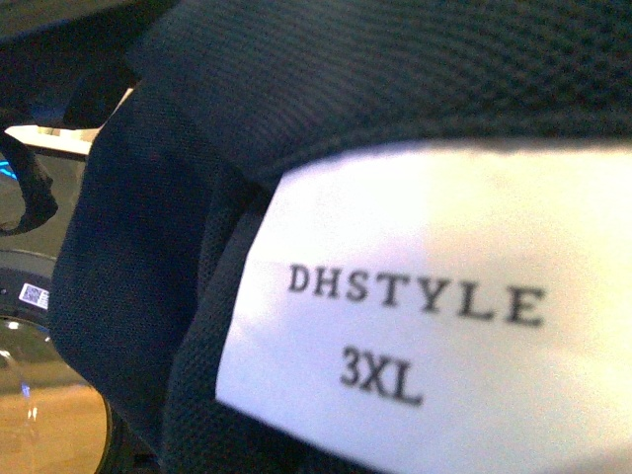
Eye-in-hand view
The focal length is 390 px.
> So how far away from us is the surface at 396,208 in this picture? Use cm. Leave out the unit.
5.3
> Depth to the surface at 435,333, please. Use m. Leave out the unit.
0.049
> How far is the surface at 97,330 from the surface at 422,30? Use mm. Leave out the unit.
98
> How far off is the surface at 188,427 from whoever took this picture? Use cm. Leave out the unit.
6.3
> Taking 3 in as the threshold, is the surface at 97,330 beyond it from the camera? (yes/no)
Yes.
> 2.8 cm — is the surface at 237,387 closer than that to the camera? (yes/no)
No.
